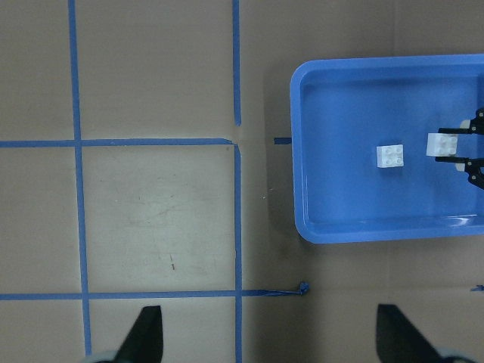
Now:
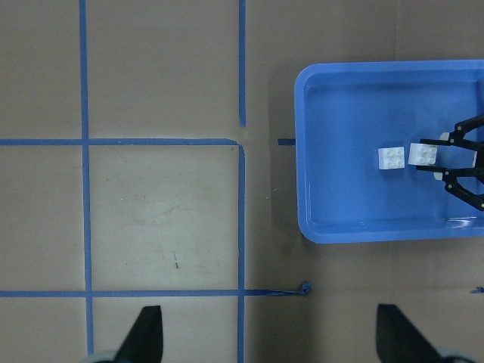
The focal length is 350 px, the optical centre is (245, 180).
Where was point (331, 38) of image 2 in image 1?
[328, 33]
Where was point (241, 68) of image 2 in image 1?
[236, 65]
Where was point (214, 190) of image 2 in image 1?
[209, 191]
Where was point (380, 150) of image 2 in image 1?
[378, 148]
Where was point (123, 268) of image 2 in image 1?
[119, 269]
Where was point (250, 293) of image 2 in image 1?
[248, 294]
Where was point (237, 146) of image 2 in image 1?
[232, 145]
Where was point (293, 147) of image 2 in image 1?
[290, 146]
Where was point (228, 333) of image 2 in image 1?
[225, 333]
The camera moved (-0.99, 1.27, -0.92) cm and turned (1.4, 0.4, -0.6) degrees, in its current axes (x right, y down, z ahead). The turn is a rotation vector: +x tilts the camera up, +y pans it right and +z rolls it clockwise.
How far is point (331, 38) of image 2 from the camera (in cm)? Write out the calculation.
Match in image 1: (328, 33)
Lens distortion: small
Corrected for the turn = (328, 33) rotated by (-1.4, -0.4, 0.6) degrees = (326, 44)
Parallax in y = 44 - 38 = 6 px, too small to triangulate
Depth by eye: about 53.6 cm
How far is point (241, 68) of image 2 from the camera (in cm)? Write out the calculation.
Match in image 1: (236, 65)
Lens distortion: small
Corrected for the turn = (236, 65) rotated by (-1.4, -0.4, 0.6) degrees = (235, 74)
Parallax in x = 235 - 241 = -6 px, too small to triangulate
Depth by eye: about 53.6 cm
